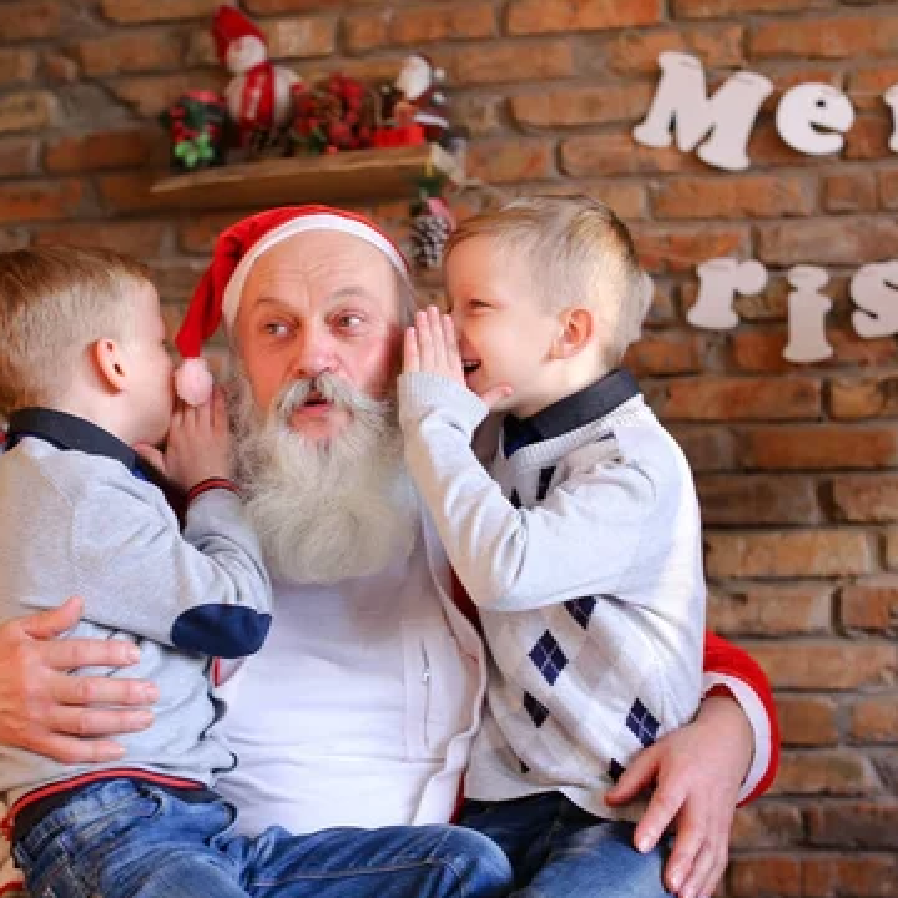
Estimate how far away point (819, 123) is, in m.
3.178
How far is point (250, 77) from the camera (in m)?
3.424
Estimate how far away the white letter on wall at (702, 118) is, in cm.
324.6
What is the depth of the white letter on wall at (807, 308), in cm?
316.4
